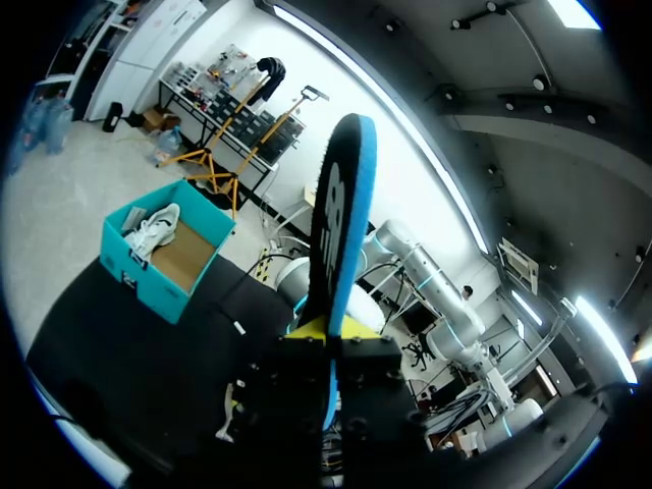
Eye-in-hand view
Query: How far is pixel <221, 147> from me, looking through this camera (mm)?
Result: It's roughly 2831 mm from the lens.
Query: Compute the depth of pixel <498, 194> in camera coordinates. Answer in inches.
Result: Depth: 135.1 in.
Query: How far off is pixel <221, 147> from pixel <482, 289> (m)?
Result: approx 6.749 m
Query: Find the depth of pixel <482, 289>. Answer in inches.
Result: It's about 184.2 in away.
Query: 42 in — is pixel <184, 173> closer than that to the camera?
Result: no
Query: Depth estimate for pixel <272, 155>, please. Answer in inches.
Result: It's 103.8 in away.
